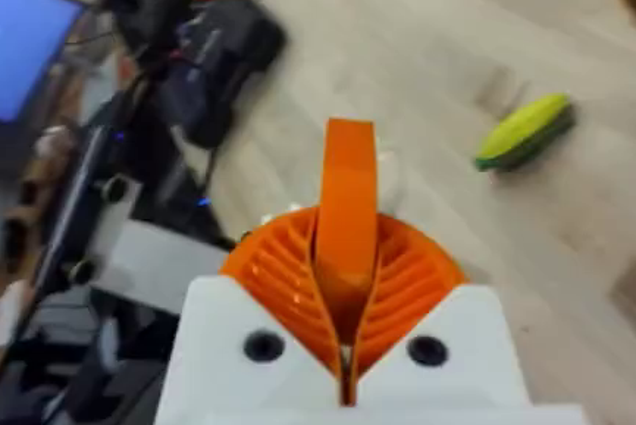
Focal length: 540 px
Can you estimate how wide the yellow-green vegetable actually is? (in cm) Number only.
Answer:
4
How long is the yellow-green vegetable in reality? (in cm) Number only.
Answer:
10
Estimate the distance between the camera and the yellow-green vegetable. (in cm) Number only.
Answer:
46
